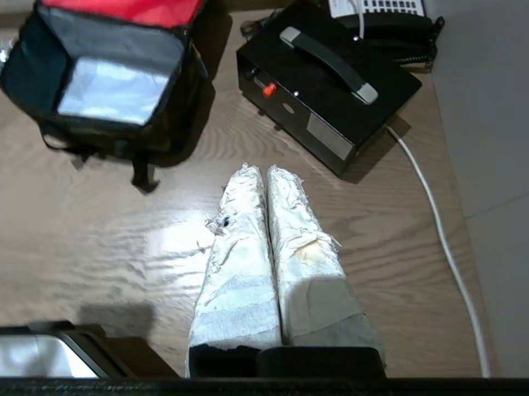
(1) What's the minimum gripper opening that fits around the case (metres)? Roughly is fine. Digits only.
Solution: 0.28
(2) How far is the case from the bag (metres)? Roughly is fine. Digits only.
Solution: 0.36
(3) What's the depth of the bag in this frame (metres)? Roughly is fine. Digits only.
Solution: 0.62
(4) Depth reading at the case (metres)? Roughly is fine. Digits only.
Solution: 0.61
